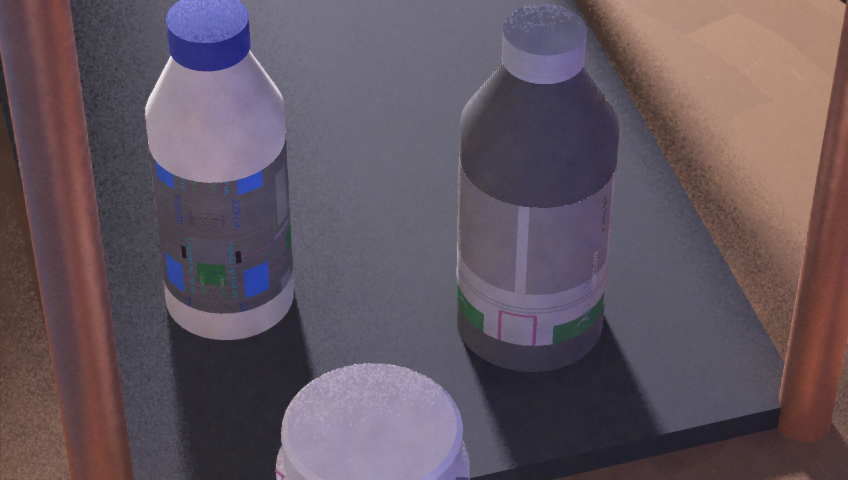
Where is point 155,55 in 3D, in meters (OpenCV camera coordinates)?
(-0.124, -0.085, 1.000)

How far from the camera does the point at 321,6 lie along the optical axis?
1.028 m

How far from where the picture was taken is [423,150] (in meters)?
0.952

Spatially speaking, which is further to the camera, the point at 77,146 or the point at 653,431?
the point at 653,431

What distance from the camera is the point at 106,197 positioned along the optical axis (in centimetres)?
92.9

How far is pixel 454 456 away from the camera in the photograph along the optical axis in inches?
27.16

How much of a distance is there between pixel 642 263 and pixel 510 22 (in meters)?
0.161

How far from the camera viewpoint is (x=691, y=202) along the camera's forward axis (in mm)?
928

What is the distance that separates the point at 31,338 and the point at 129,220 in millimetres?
69

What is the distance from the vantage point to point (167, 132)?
803 mm

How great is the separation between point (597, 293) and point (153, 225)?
19.7 centimetres

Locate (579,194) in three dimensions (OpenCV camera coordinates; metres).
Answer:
(0.057, -0.017, 0.796)

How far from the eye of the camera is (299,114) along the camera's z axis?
0.970 metres

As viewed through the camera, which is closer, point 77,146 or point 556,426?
point 77,146

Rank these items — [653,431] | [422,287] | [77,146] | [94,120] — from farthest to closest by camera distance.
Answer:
[94,120], [422,287], [653,431], [77,146]

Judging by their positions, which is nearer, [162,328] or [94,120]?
[162,328]

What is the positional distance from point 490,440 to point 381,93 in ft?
0.698

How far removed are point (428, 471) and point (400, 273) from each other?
221 millimetres

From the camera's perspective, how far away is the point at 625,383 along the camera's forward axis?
851 mm

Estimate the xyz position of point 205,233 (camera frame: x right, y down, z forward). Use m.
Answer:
(-0.083, -0.002, 0.828)

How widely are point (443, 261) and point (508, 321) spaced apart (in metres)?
0.071

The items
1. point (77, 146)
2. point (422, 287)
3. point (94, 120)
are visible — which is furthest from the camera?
point (94, 120)

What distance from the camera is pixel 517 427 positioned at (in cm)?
83.4
